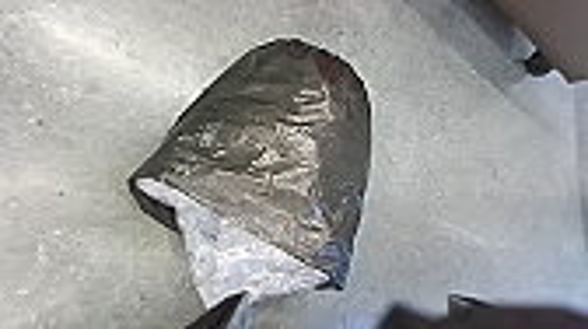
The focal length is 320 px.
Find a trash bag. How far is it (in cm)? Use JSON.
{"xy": [250, 180], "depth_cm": 37.2}
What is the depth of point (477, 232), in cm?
91.4
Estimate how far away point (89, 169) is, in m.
0.442
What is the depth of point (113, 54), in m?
0.471
